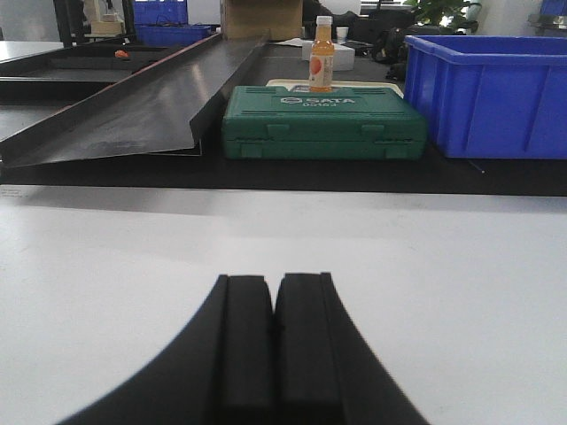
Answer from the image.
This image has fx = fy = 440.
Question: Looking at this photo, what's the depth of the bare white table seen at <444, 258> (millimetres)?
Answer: Its depth is about 546 mm.

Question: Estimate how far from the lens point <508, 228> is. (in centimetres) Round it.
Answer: About 62 cm.

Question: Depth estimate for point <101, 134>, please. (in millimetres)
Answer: Depth: 804 mm.

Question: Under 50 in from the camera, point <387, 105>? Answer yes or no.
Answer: Yes.

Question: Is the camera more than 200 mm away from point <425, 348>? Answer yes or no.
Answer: Yes.

